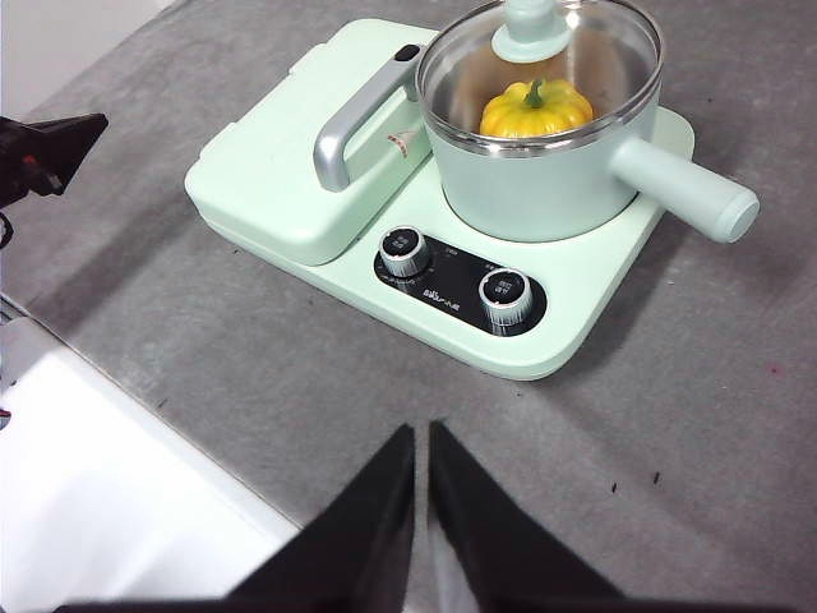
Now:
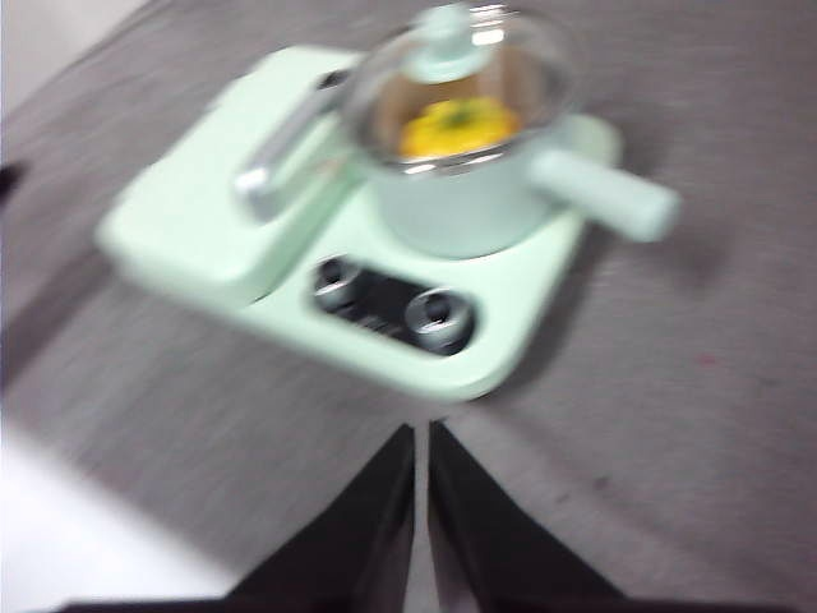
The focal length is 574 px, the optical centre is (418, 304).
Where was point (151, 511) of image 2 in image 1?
[210, 451]
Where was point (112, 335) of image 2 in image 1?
[185, 283]
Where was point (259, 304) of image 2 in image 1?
[328, 267]
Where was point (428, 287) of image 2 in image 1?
[493, 268]
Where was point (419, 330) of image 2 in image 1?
[482, 308]
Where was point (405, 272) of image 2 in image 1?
[472, 250]
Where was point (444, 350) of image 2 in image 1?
[506, 330]
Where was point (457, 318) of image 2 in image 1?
[520, 300]
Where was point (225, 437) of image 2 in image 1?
[284, 390]
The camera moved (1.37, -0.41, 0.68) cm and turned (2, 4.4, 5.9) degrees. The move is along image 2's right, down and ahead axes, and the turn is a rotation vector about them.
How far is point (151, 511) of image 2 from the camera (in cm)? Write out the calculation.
Match in image 1: (210, 451)
Lens distortion: small
Corrected for the turn = (210, 451) rotated by (-2, -4.4, -5.9) degrees = (174, 501)
Parallax in x = 174 − 151 = 23 px
Pixels from centre = 174 − 418 = -244 px
Depth = (focal length × move right − pixels from centre × move ahead) ÷ parallax = (574 × 1.37 − (-244) × 0.68) ÷ 23 = (786.38 − (-165.92)) ÷ 23 = 952.3 ÷ 23 = 41.4 cm
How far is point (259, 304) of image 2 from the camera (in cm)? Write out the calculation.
Match in image 1: (328, 267)
Lens distortion: small
Corrected for the turn = (328, 267) rotated by (-2, -4.4, -5.9) degrees = (280, 299)
Parallax in x = 280 − 259 = 21 px
Pixels from centre = 280 − 418 = -138 px
Depth = (focal length × move right − pixels from centre × move ahead) ÷ parallax = (574 × 1.37 − (-138) × 0.68) ÷ 21 = (786.38 − (-93.84)) ÷ 21 = 880.22 ÷ 21 = 41.9 cm
